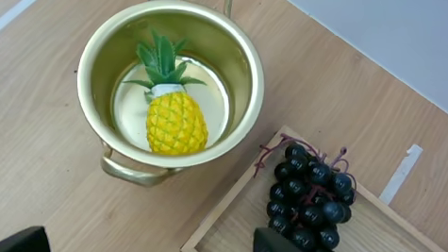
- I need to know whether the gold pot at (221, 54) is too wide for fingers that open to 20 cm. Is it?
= No.
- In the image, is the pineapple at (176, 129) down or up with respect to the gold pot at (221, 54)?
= down
